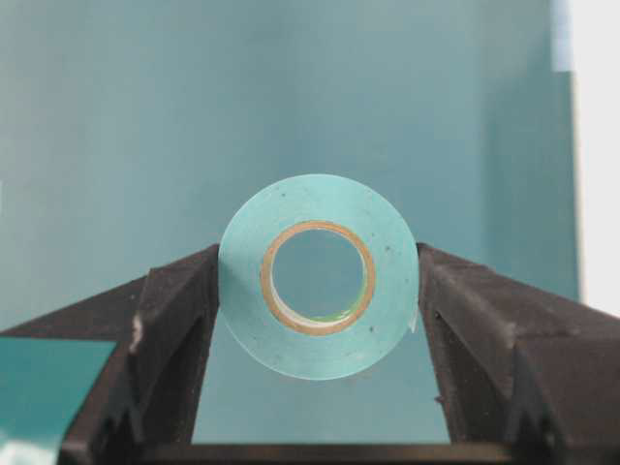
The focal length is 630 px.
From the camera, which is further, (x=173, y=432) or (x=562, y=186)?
(x=562, y=186)

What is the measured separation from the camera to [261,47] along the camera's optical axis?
0.35 meters

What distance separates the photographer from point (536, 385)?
8.7cm

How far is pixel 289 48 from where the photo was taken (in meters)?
0.35

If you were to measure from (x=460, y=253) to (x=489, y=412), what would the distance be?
0.749ft

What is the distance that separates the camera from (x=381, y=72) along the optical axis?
0.35m

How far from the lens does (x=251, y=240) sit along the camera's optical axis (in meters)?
0.16

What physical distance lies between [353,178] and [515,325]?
9.87 inches

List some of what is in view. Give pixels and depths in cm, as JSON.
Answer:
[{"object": "tape", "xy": [318, 277], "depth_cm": 33.8}]

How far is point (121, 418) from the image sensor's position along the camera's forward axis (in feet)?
0.29

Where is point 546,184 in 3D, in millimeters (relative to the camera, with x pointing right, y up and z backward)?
(132, 31, -344)

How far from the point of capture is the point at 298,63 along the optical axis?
0.35 meters

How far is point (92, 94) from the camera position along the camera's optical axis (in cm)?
34.3

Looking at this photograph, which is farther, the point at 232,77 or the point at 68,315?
the point at 232,77

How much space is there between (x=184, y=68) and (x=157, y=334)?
0.883ft

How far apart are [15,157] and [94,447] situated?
30.0cm

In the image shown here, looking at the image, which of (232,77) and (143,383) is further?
(232,77)

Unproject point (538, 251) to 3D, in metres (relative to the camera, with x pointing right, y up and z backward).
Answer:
(0.126, -0.005, -0.341)
